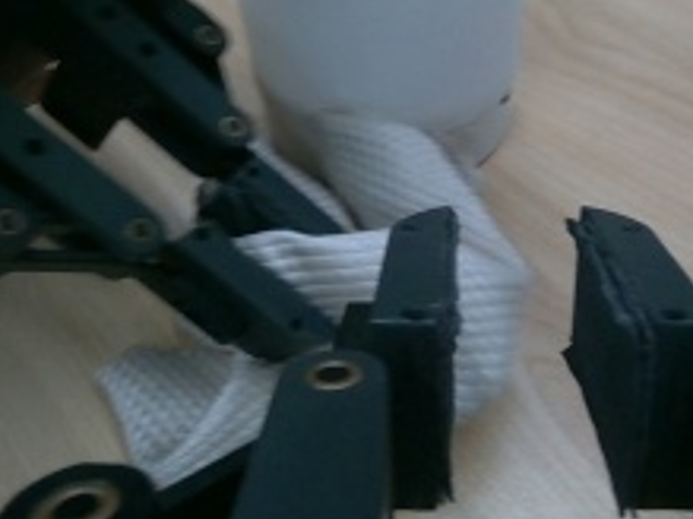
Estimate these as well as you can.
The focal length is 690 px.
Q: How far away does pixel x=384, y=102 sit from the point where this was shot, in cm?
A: 18.3
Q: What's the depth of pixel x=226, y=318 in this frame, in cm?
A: 15.2
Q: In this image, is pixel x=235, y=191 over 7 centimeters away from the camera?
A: Yes
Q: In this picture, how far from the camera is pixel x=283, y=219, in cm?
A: 15.7
